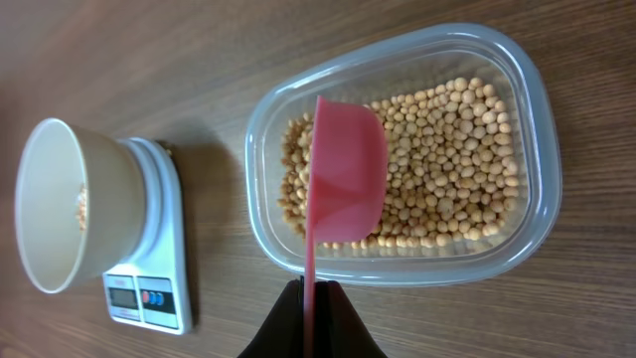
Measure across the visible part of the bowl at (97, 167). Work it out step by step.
Physical size ≈ 13.8 cm
Opposite edges: (80, 128), (80, 282)
Apparent size = 282 − 128 = 154 px
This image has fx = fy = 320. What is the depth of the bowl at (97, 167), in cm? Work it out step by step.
Depth = focal length × physical size / apparent size = 320 × 13.8 / 154 = 28.7 cm
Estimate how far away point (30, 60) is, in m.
0.65
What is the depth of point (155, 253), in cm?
34.3
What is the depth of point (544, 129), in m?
0.12
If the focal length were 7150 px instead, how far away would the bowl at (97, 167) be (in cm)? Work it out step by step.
Depth = focal length × physical size / apparent size = 7150 × 13.8 / 154 = 640.7 cm
